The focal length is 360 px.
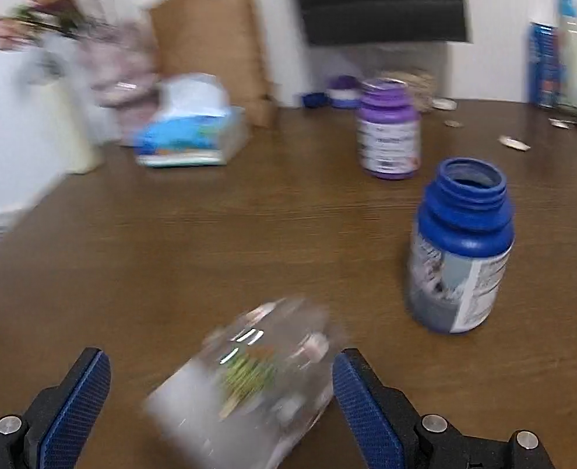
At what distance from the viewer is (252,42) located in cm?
51.7

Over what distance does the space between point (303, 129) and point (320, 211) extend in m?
0.233

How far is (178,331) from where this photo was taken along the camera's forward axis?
0.246 metres

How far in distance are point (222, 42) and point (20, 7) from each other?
392 millimetres

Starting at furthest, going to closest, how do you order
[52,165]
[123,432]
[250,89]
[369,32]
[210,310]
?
[52,165] > [250,89] > [369,32] > [210,310] > [123,432]

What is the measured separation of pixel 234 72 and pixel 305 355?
1.659ft

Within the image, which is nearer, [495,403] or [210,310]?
[495,403]

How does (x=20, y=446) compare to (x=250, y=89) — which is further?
(x=250, y=89)

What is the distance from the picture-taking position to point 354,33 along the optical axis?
459 mm

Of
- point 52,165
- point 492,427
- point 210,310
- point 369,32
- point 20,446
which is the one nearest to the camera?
point 20,446

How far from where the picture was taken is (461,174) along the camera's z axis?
18.4 cm

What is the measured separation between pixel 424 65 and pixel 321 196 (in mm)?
408

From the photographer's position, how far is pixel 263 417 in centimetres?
12.8

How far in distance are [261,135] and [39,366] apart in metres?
0.438

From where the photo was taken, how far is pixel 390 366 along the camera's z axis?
0.203 meters

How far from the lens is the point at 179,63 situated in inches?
22.12

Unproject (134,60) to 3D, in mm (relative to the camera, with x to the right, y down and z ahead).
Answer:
(-255, -310, 532)

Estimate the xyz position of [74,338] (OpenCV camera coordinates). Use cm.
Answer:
(-17.3, 8.6, 24.7)

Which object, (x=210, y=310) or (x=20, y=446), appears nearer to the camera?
(x=20, y=446)

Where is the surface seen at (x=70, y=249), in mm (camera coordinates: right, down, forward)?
(-251, 15, 361)

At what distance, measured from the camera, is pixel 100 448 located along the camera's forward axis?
16.9cm

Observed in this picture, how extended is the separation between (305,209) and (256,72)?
0.998 ft

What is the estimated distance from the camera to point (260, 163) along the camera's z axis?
17.93 inches
